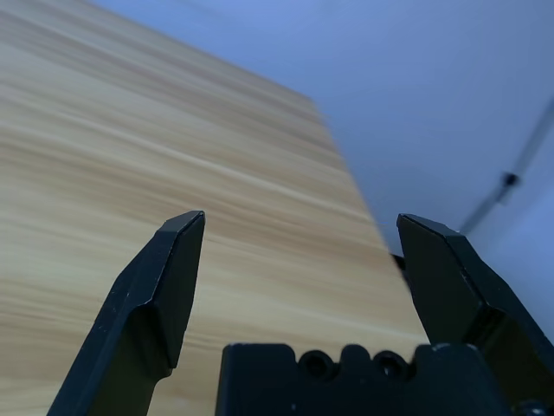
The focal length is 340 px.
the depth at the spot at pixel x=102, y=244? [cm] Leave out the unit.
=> 28.2
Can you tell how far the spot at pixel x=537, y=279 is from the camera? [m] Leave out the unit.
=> 1.310
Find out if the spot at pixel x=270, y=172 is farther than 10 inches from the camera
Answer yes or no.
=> Yes
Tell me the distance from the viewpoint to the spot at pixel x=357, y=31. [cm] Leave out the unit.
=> 90.0
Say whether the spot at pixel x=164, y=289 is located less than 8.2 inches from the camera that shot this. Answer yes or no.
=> Yes
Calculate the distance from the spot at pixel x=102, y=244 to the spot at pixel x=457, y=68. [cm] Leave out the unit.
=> 108.8
